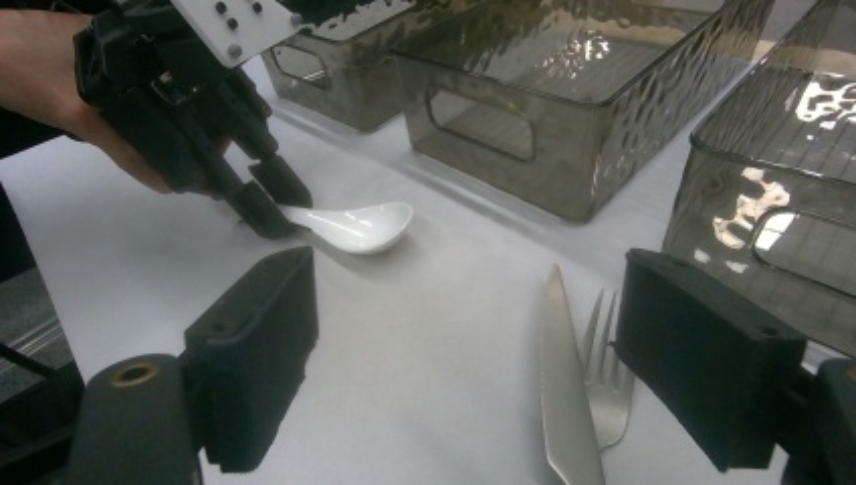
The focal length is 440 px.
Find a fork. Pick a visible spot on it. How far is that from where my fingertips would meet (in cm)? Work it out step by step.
Where the fingertips would meet: pixel (462, 268), depth ≈ 11.2 cm
Fork: pixel (610, 378), depth ≈ 18.7 cm
Ahead = object depth − fingertip depth = 18.7 − 11.2 = 7.5 cm
Right of the fingertips ≈ 6.9 cm
Down from the fingertips ≈ 5.2 cm
Distance = √(ahead² + right² + down²) = √(7.5² + 6.9² + 5.2²) = 11.4 cm
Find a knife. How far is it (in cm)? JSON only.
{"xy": [568, 425], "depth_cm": 16.6}
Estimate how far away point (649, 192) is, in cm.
26.7
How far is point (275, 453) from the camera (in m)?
0.18
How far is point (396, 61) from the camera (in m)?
0.29
